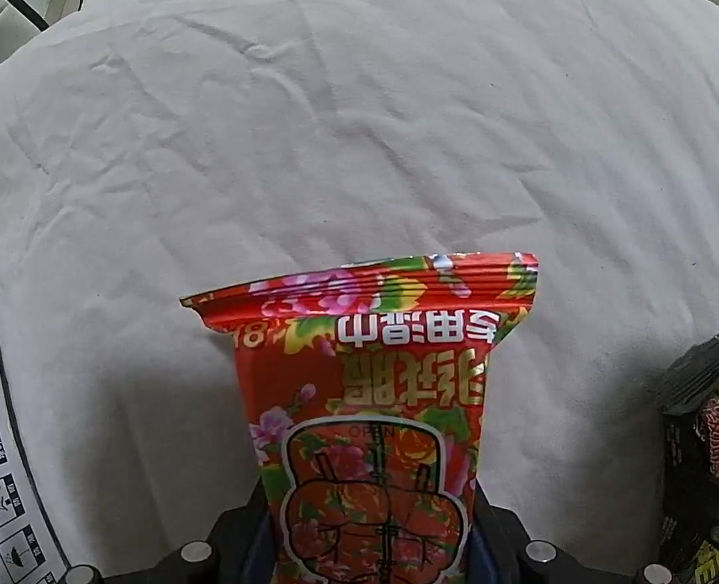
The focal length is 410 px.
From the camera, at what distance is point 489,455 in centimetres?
12.8

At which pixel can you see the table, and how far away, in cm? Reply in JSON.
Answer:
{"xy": [363, 114], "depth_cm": 13.8}

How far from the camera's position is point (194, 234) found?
0.134 meters

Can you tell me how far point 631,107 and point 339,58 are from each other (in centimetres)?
12.9

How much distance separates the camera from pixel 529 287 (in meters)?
0.080

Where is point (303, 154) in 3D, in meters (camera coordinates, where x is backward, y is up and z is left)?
(-0.136, 0.049, 0.019)

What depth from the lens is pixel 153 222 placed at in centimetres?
13.4

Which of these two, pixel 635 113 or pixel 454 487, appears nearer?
pixel 454 487

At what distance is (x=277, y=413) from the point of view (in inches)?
3.19

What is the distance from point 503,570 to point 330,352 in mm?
56

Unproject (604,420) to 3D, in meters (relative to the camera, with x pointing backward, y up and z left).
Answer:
(-0.128, -0.045, -0.094)

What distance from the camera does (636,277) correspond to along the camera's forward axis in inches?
5.30

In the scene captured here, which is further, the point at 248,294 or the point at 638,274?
the point at 638,274

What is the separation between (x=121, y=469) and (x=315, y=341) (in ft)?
0.348

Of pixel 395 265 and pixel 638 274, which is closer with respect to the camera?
pixel 395 265

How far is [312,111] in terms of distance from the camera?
0.138 m

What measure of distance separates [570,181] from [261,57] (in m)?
0.128

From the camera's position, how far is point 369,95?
139mm
